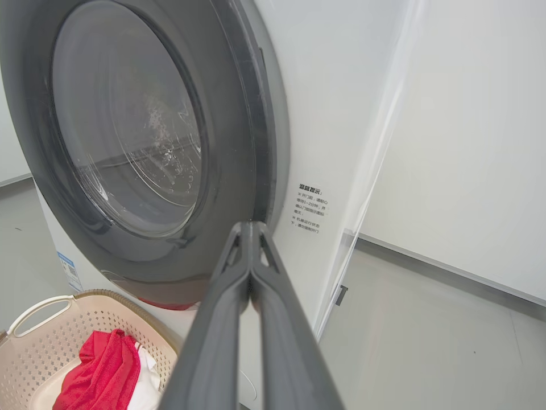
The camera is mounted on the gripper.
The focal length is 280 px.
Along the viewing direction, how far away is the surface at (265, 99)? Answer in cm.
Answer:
20.7 cm
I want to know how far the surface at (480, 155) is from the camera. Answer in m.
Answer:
0.682 m
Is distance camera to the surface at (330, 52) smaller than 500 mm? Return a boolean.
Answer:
True
